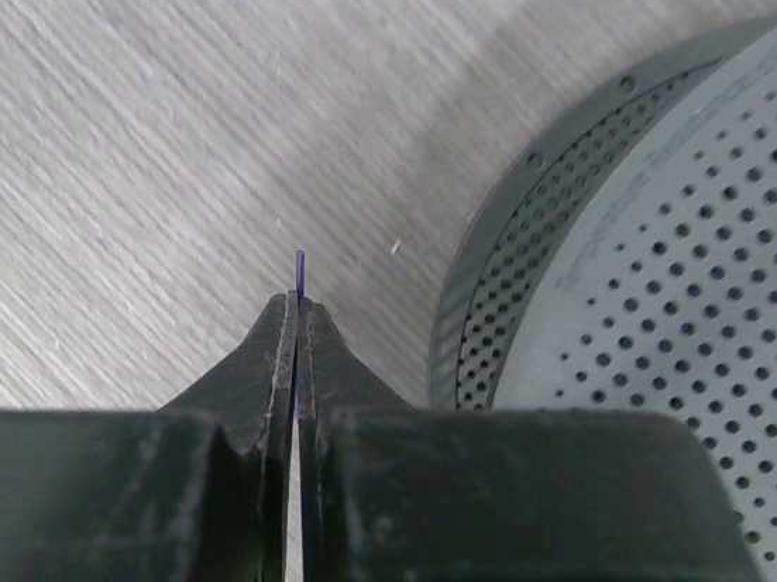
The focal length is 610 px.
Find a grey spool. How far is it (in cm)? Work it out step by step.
Position in the image: (571, 155)
Edge pixels: (428, 381), (680, 44)
Apparent span = sqrt((680 - 428)**2 + (381 - 44)**2) = 421 px
True span ~ 11.0 cm
Depth = focal length * true span / apparent span = 610 * 11.0 / 421 = 15.9 cm
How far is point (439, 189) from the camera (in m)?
0.17
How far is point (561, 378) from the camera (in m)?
0.10
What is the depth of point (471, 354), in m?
0.16
